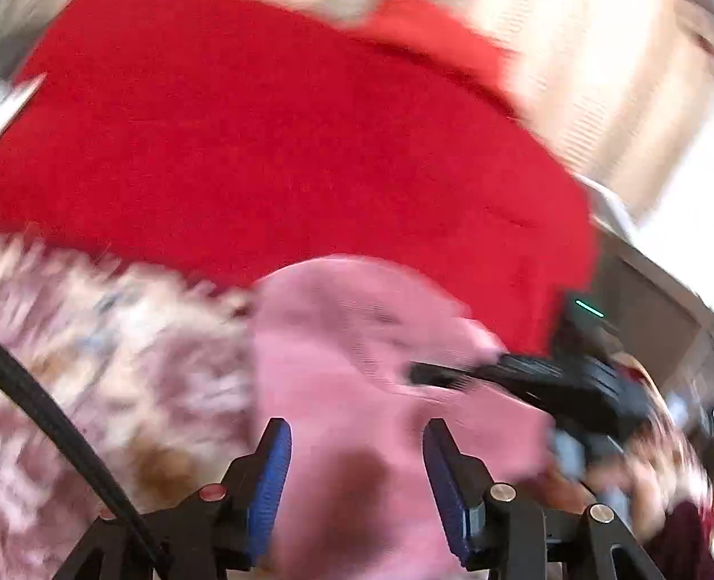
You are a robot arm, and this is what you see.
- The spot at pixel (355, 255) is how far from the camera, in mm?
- approx. 486 millimeters
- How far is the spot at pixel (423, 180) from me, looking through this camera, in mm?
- approx. 540 millimeters
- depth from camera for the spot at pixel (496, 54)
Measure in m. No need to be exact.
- approx. 0.69 meters
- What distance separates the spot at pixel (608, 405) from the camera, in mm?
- approx. 161 millimeters
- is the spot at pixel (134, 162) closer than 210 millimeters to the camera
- nope
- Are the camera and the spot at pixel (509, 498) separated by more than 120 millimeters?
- nope
